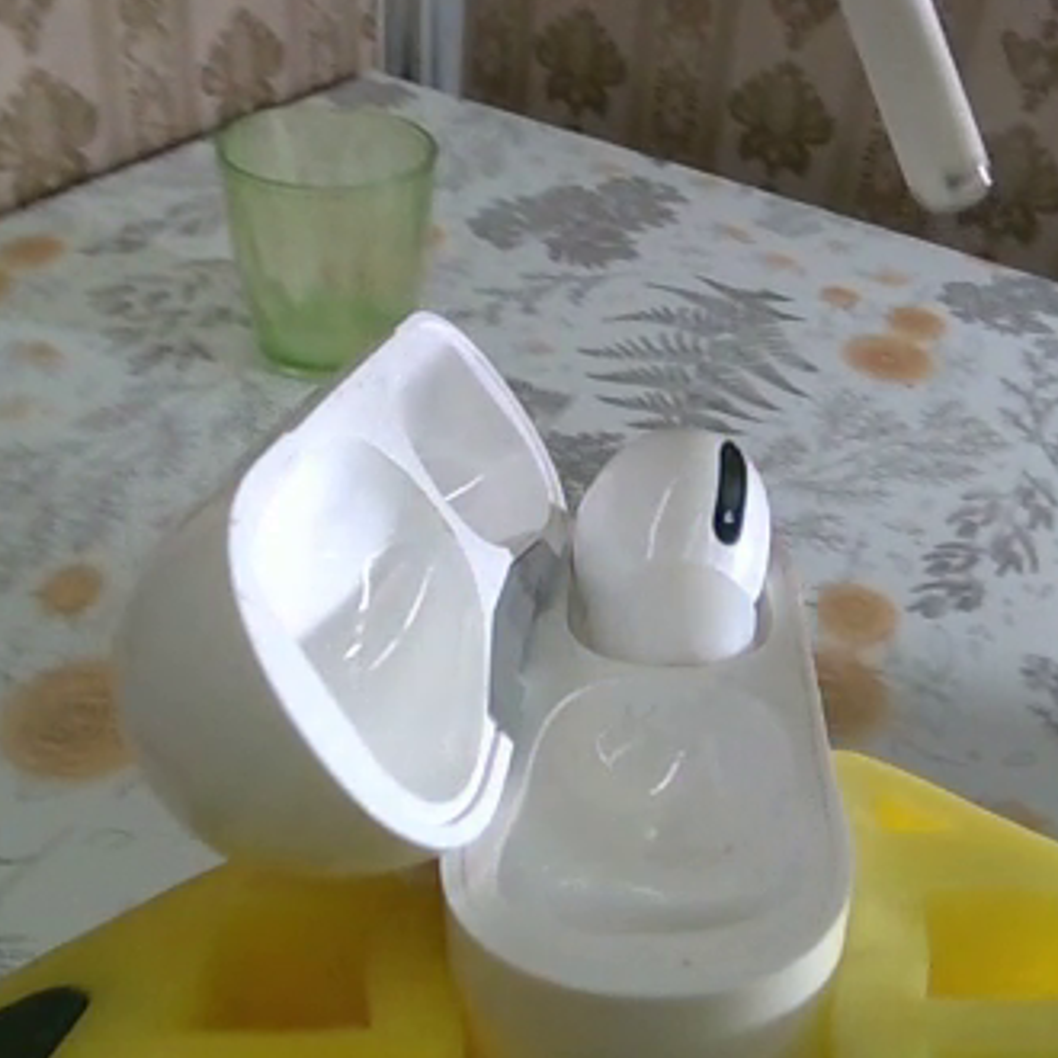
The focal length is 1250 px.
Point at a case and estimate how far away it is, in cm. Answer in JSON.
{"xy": [646, 860], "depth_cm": 6.4}
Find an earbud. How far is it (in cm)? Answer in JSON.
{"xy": [908, 43], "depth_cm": 9.0}
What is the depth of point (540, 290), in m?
0.593
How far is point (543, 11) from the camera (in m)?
0.808
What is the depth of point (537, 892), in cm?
6.2
